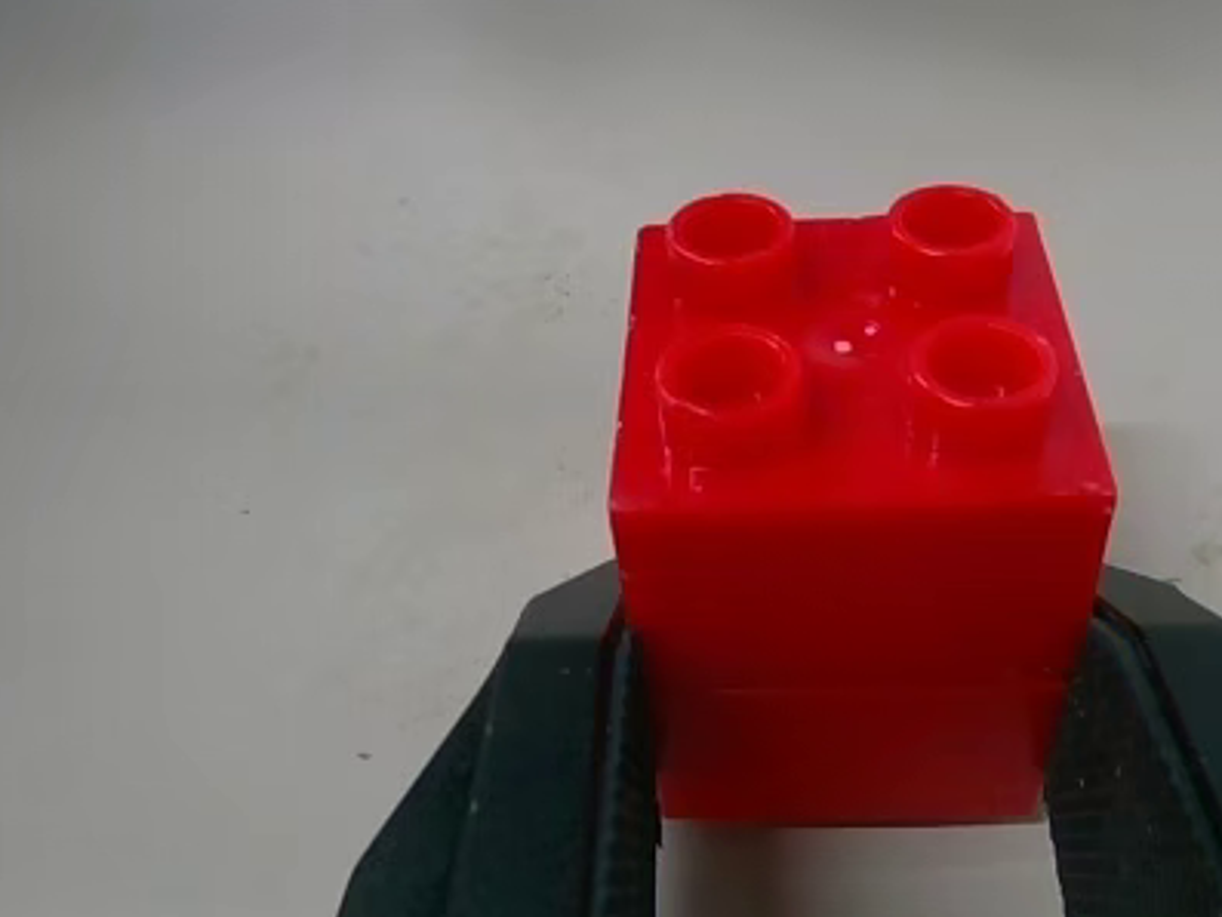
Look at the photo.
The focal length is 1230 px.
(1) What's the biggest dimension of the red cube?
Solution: 4.5 cm
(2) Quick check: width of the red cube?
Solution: 2.9 cm
